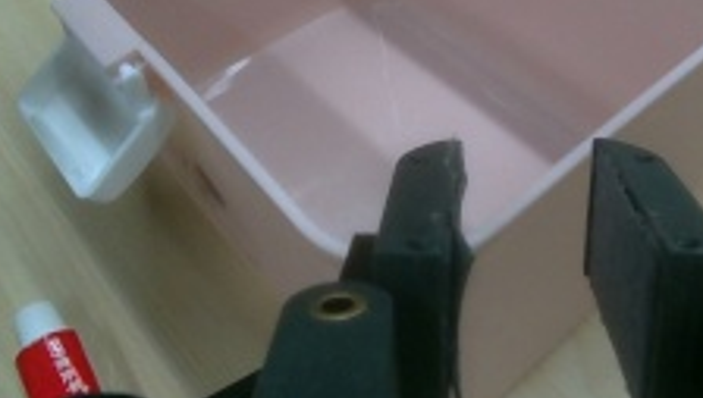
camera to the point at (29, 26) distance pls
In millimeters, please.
383 mm
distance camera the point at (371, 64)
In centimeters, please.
33.7 cm
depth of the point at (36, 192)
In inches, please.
12.5 in
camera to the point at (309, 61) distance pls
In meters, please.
0.343 m
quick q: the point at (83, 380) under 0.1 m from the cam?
no
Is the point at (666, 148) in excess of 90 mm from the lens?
yes
